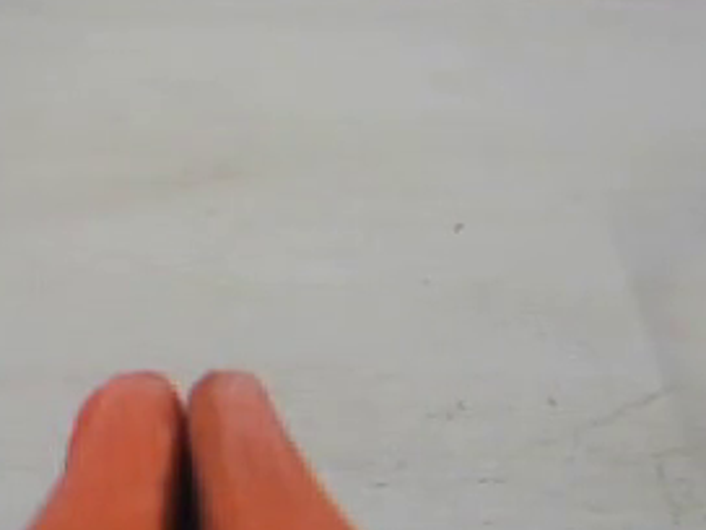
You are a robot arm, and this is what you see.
<question>Next: the spot at <198, 349> or the spot at <359, 35>, which is closer to the camera? Reply in plain English.</question>
<answer>The spot at <198, 349> is closest.</answer>
<question>Tell me how far into the scene the spot at <6, 378> sits, measured from the camera. Reply in plain English.</question>
<answer>Depth: 41.6cm.</answer>
<question>Is it the spot at <388, 349> or the spot at <1, 29> that's closer to the camera? Reply in plain English.</question>
<answer>Pretty sure it's the spot at <388, 349>.</answer>
<question>In the actual world, the spot at <645, 287> is how far from the spot at <198, 349>? Reply in plain English.</question>
<answer>Somewhere around 16.6cm.</answer>
